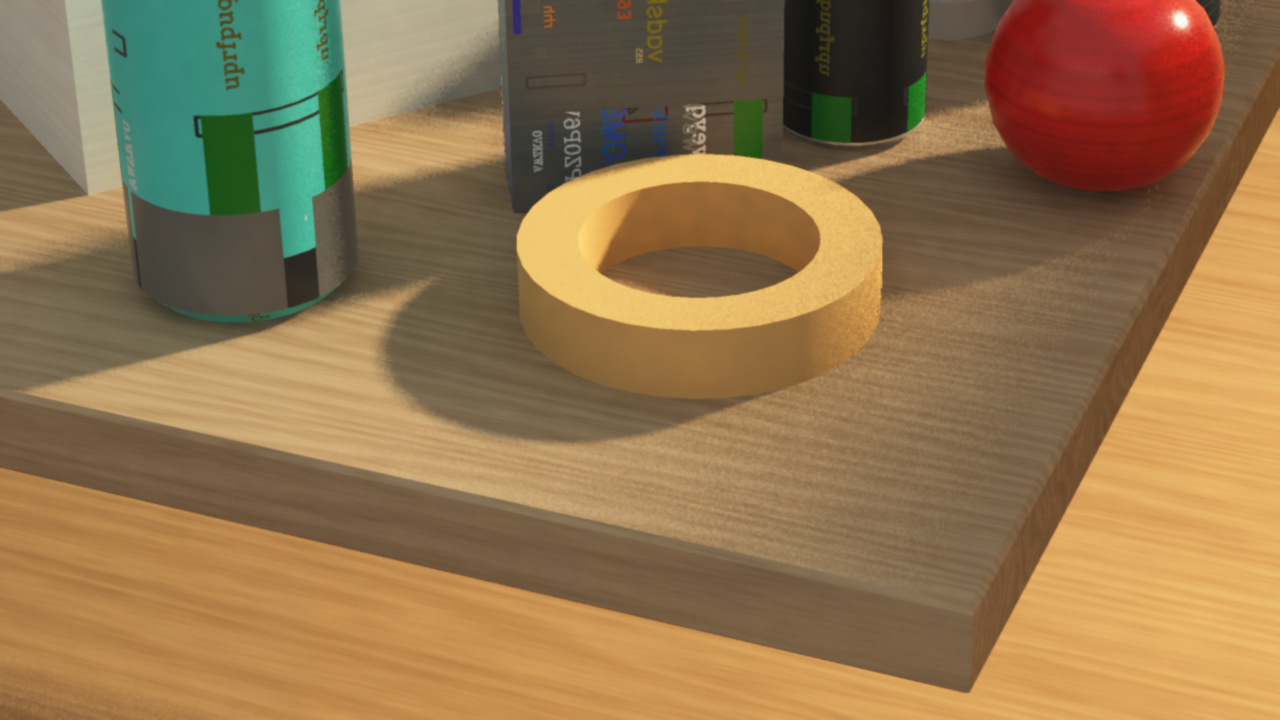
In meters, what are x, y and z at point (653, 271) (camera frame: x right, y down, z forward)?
(0.004, -0.029, 0.982)

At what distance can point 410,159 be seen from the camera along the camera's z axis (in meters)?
1.05

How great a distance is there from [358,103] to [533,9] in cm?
11.5

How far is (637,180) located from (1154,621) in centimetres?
104.2

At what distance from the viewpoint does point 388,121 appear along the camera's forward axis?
107.8 cm

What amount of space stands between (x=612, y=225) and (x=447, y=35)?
0.14 metres

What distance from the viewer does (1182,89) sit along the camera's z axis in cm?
98.4

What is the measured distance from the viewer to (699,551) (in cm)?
84.8

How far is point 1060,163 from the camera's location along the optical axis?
39.28 inches

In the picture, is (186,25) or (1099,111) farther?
(1099,111)

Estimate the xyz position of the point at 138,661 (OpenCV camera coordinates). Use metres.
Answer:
(-0.318, 0.191, 1.926)

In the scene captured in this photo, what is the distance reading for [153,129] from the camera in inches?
36.30

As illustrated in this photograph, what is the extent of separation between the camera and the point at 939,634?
0.83 m

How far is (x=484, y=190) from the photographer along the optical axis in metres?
1.03

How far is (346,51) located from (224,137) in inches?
5.90

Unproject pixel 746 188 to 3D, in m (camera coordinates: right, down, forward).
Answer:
(0.034, -0.055, 0.981)

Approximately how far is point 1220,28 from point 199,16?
16.59 inches

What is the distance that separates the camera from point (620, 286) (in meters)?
0.93

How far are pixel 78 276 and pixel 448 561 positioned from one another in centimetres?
18.2

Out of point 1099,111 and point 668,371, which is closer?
point 668,371
